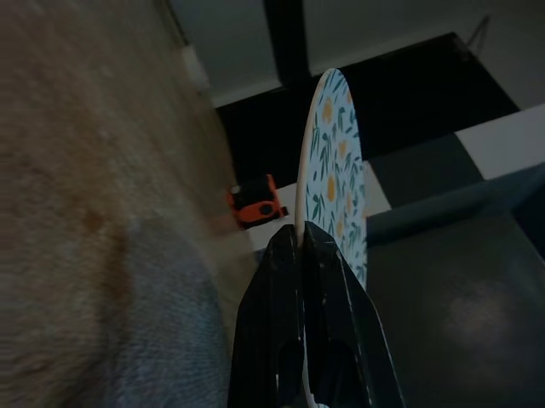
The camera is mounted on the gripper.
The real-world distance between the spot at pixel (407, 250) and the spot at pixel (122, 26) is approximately 32 inches.
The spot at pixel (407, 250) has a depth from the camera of 36 inches.
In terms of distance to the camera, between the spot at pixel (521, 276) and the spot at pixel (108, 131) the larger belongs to the spot at pixel (521, 276).
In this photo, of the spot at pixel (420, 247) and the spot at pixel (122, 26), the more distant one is the spot at pixel (420, 247).
